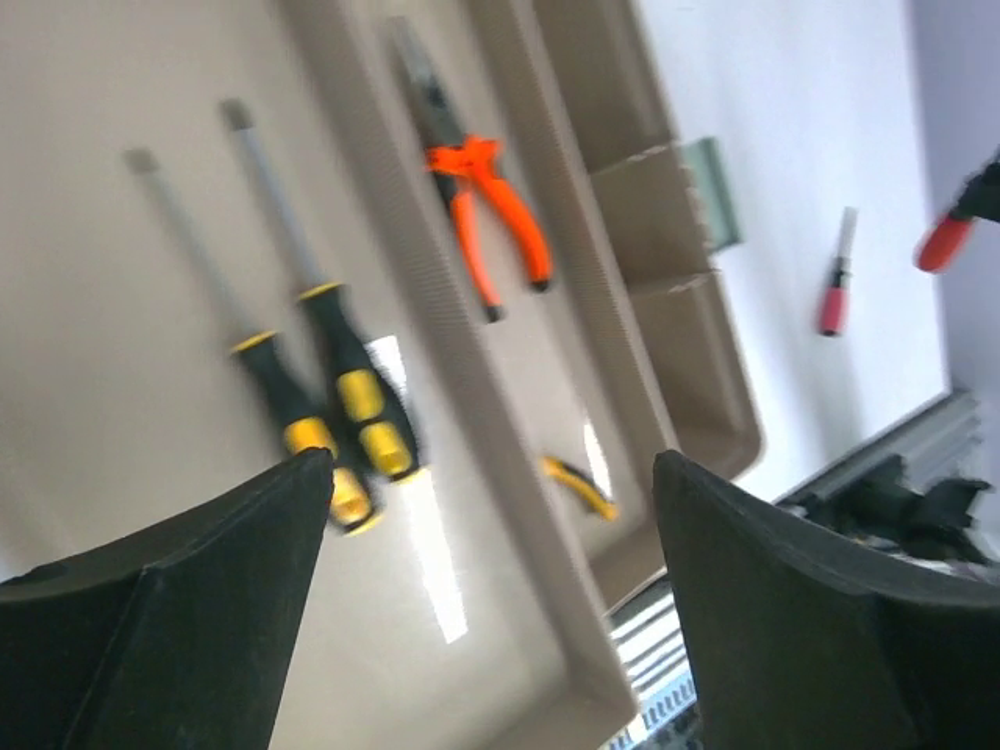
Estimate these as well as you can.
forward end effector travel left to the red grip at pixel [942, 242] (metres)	0.252
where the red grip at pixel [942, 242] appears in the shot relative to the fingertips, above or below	above
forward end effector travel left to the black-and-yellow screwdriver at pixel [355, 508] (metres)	0.031
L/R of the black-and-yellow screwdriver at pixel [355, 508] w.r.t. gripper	left
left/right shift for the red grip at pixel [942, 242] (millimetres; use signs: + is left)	-300
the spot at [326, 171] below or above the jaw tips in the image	above
